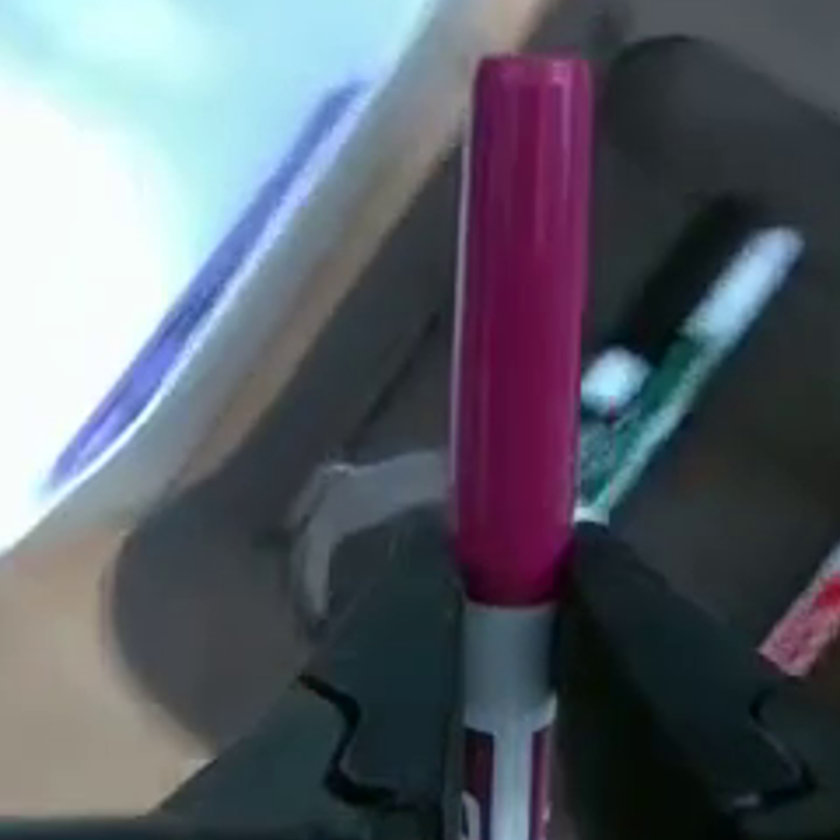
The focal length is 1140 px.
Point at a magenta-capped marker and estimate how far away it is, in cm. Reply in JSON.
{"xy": [530, 152], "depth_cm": 9.2}
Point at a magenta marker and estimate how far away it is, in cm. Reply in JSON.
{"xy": [519, 295], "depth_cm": 9.4}
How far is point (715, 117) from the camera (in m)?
0.271
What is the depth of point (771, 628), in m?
0.255
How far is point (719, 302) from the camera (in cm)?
26.6
